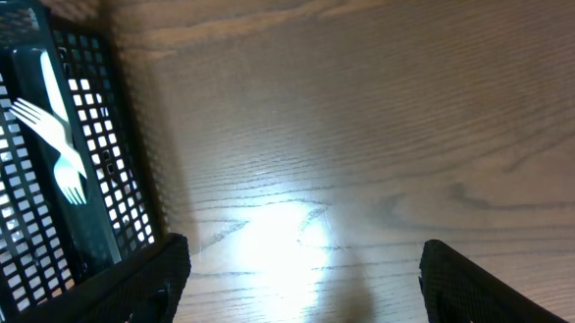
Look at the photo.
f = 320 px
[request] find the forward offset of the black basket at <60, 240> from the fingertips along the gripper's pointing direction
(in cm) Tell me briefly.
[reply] Close to 18.8 cm.
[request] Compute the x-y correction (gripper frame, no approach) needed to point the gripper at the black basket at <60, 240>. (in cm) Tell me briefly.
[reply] You'd move 25.7 cm left and 15.9 cm down.
